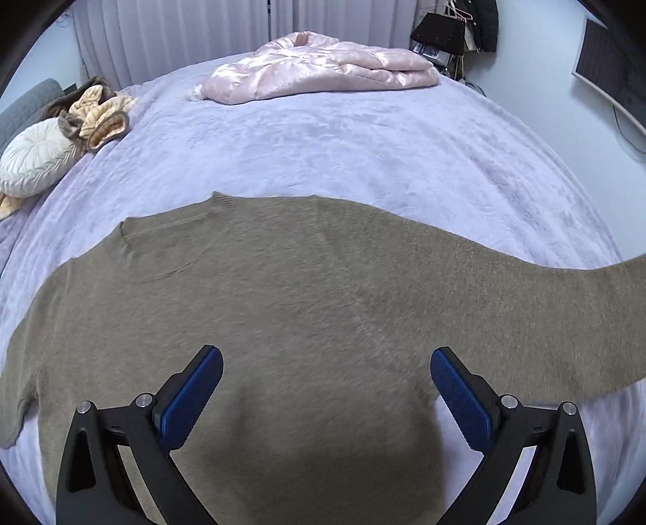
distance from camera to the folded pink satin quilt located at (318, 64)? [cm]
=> Roughly 38.7 cm
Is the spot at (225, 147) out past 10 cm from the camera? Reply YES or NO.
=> YES
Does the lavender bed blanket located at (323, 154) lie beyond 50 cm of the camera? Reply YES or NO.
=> NO
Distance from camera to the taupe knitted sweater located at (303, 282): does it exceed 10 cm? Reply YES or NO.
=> YES
